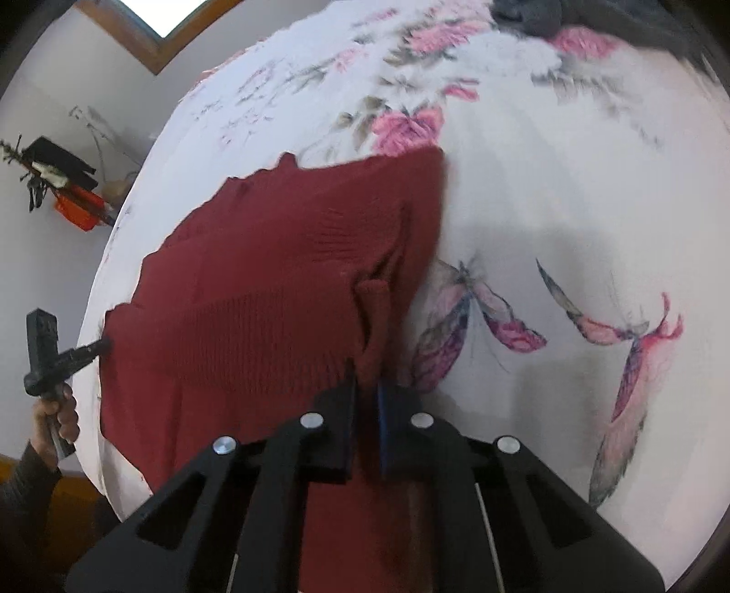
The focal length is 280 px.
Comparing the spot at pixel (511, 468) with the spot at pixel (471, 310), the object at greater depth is the spot at pixel (471, 310).
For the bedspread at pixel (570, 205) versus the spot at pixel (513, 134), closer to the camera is the bedspread at pixel (570, 205).
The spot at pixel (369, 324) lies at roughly 142 mm from the camera.
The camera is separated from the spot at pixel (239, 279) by 217 mm.
